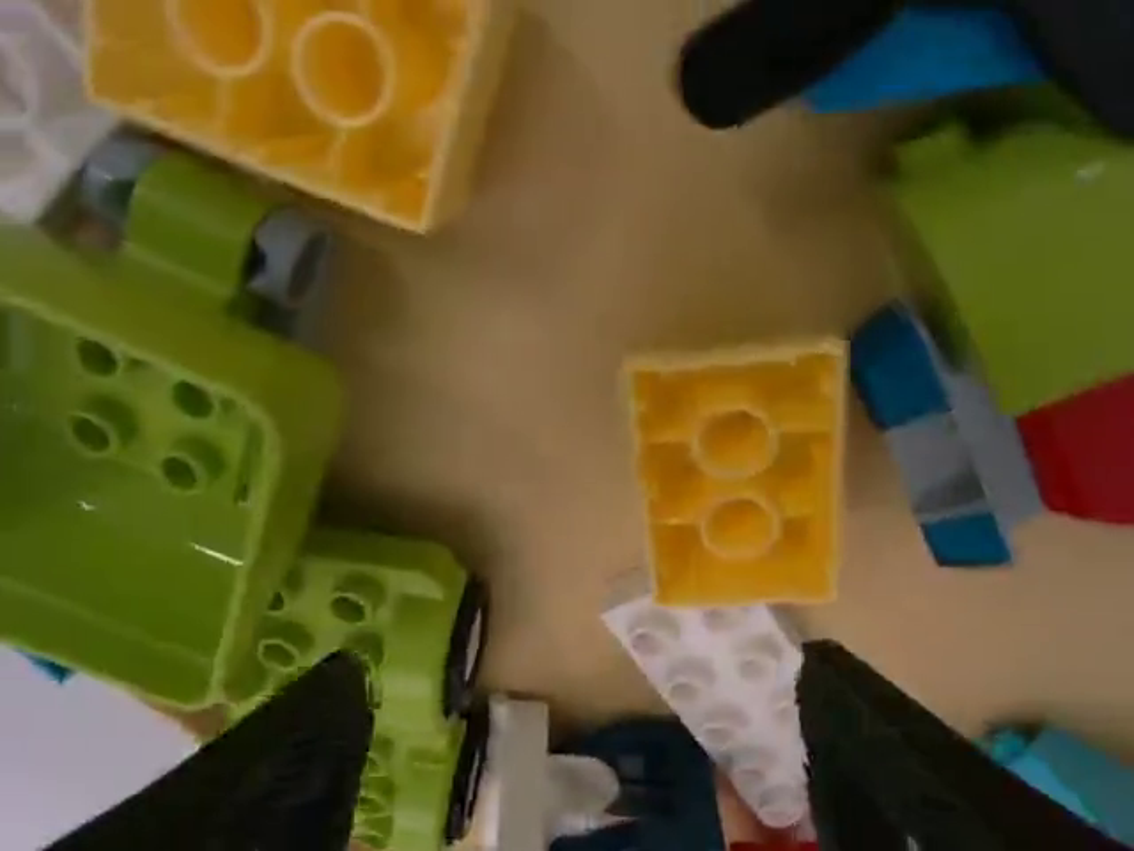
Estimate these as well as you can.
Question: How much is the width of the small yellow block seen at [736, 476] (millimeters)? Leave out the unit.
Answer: 33

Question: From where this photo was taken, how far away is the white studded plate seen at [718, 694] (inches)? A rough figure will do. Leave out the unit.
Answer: 6

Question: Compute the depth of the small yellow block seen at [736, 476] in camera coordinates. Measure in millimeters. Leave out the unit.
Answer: 117

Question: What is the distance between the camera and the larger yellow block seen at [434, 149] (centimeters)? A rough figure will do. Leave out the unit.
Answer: 10

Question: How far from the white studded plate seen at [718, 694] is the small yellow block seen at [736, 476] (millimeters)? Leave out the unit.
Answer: 66

